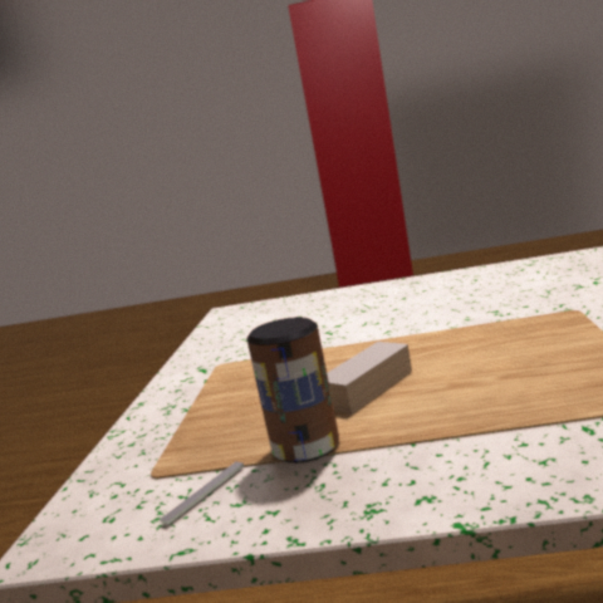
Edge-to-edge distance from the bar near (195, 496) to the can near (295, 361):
1.1 in
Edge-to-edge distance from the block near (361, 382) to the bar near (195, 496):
4.8 in
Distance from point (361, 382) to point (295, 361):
5.4 in
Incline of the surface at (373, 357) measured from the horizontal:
1°
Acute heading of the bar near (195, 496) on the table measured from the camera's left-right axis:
54°
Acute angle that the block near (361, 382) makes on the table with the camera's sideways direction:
48°
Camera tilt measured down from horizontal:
14°
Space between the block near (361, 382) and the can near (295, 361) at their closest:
1.6 in
